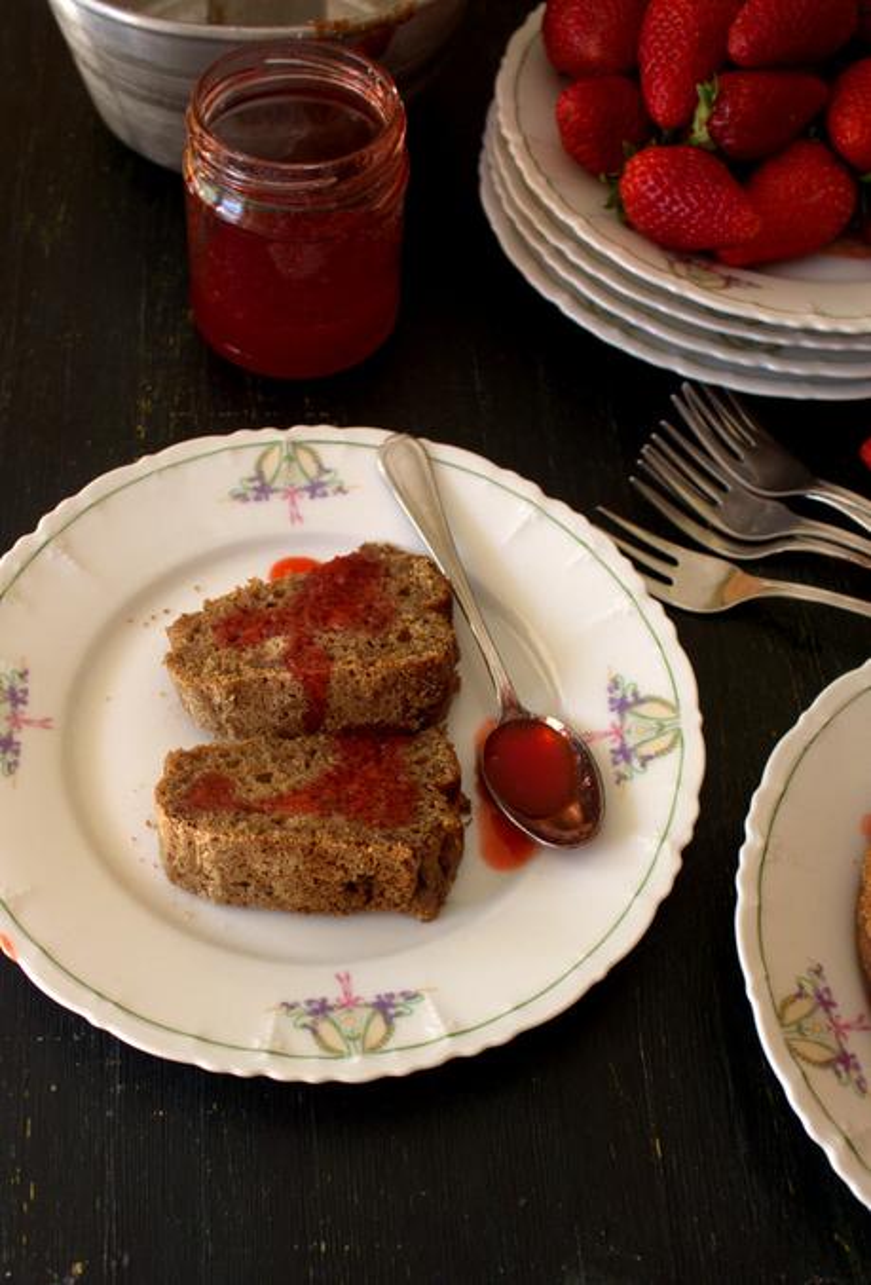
Query: the depth at point (742, 646) in centimeters? Format: JSON
Result: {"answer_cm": 63.8}
Query: depth from camera for the glass jar at (295, 207)
Report lengths in centimeters. Format: JSON
Result: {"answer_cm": 63.3}
Query: Find the depth of the silver spoon at (518, 737). Report lengths in centimeters. Format: JSON
Result: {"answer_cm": 59.4}
Query: In the actual world, the spoon handle at (441, 545) is how far from the silver spoon at (518, 737) in centimeters? Format: JSON
Result: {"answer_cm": 6.7}
Query: Estimate how far the strawberry at (796, 204) lies from the glass jar at (295, 207) in the physical scene. Report lengths in centimeters. Format: JSON
Result: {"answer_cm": 15.4}
Query: Estimate the camera's range to the spoon handle at (441, 545). Report lengths in centimeters. Format: JSON
Result: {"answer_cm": 62.8}
